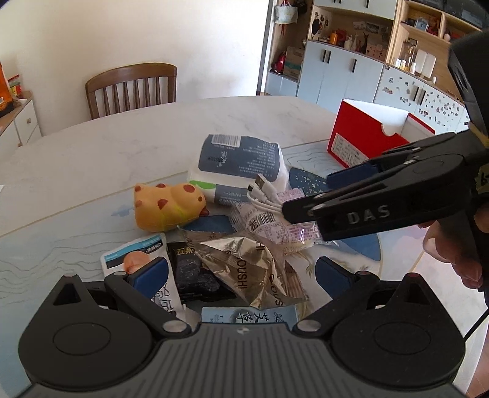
If the picture stays fixed, which way must the frame move to put the orange spotted toy at 167,206 in the centre, left or right?

left

Would pulling the wooden chair at 131,73 toward the dark blue tissue pack at 241,159 mean dragging it to the left in the image?

no

Would a rightward swipe starting at the white sachet at 144,253, as seen by the camera, head toward the dark blue tissue pack at 241,159?

yes

